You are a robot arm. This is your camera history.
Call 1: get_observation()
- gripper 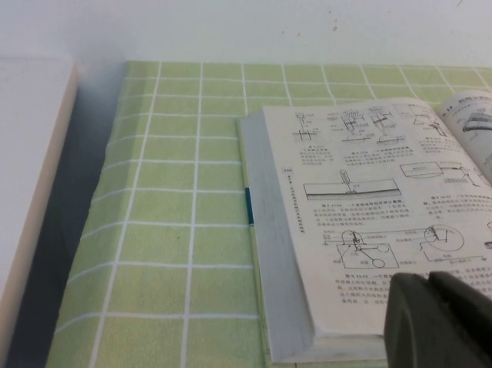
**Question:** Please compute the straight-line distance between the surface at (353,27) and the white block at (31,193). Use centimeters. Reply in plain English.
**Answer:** The segment joining the surface at (353,27) and the white block at (31,193) has a length of 39.5 centimetres.

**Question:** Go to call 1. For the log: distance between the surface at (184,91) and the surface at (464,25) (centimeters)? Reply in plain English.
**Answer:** The distance separating the surface at (184,91) and the surface at (464,25) is roughly 34.1 centimetres.

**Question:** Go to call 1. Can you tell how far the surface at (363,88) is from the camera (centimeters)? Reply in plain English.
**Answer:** The camera sees the surface at (363,88) at a depth of 53.2 centimetres.

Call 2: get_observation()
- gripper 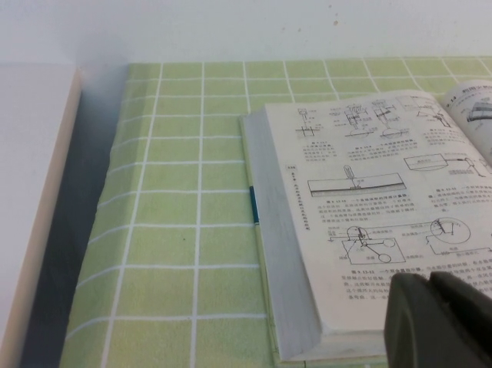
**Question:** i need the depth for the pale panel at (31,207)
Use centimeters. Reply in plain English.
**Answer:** Relative to the camera, the pale panel at (31,207) sits at a depth of 39.4 centimetres.

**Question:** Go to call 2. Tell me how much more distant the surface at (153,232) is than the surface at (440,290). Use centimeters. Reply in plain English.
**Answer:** The depth offset of the surface at (153,232) relative to the surface at (440,290) is 24.2 centimetres.

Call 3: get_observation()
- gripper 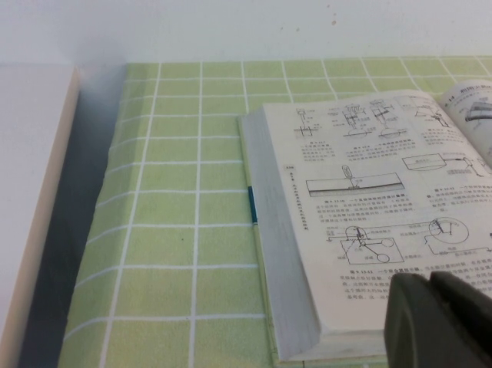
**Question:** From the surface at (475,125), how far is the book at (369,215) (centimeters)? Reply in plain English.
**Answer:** Measured in 3D, the distance from the surface at (475,125) to the book at (369,215) is 15.5 centimetres.

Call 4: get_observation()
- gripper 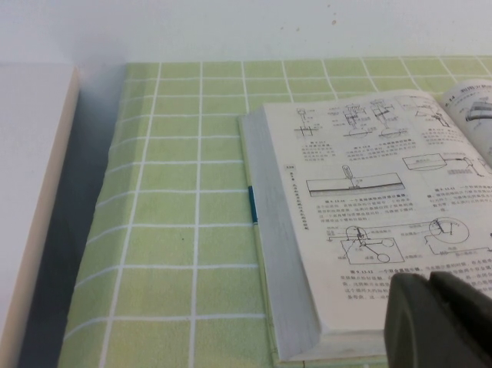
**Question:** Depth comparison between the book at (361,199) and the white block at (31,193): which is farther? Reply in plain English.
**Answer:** Ranking the book at (361,199) and the white block at (31,193) by depth, the farther comes out as the white block.

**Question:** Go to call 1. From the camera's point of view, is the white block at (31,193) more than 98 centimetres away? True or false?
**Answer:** False

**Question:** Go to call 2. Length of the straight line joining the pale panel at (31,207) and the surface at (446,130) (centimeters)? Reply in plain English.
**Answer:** A string stretched from the pale panel at (31,207) to the surface at (446,130) would measure 35.7 centimetres.

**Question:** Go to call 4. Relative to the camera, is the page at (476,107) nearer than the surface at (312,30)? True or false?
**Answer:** True

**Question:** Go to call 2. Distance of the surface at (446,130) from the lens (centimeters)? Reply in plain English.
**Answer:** From where the picture was taken, the surface at (446,130) is about 40.0 centimetres away.

